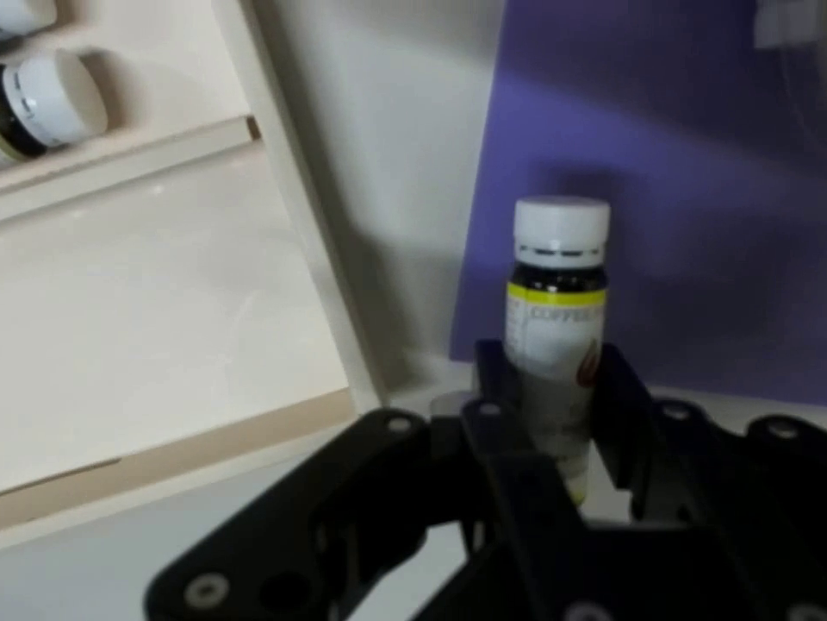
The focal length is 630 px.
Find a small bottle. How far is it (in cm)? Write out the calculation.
Pixel: (560, 322)
Edge pixels: (503, 345), (599, 354)
Size in pixels = √((599 − 503)² + (354 − 345)²) = 96 px
Actual size ≈ 2.3 cm
Depth = focal length × actual size ÷ size in pixels = 630 × 2.3 ÷ 96 = 15.1 cm
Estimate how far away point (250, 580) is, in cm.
8.3
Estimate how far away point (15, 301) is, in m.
0.185
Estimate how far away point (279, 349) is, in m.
0.196
